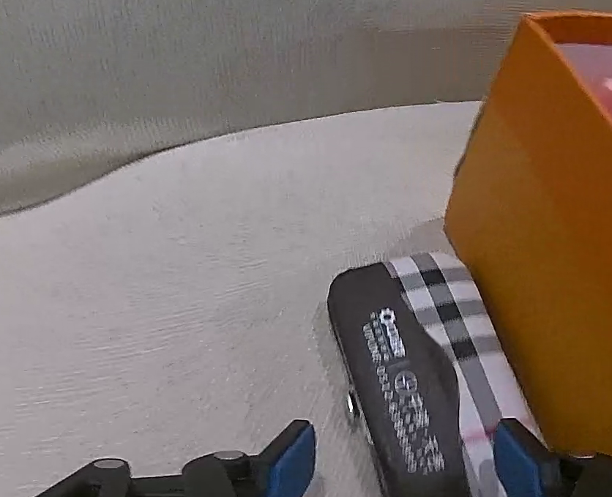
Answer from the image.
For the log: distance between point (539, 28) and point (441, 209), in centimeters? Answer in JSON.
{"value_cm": 12.0}
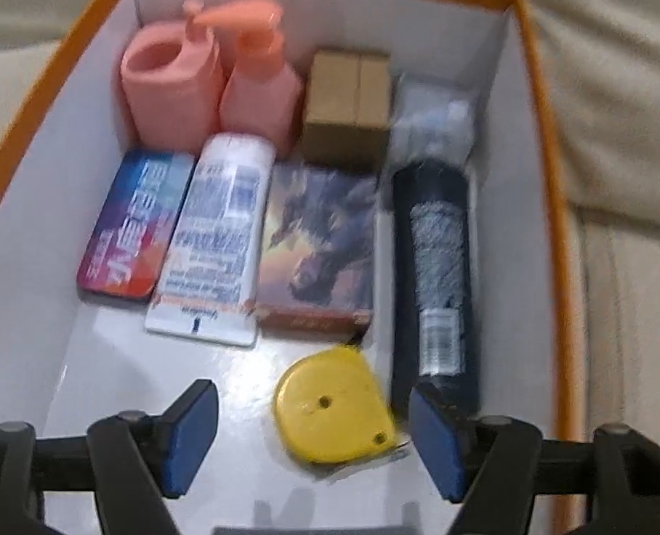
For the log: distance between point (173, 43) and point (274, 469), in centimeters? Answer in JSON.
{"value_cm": 23.2}
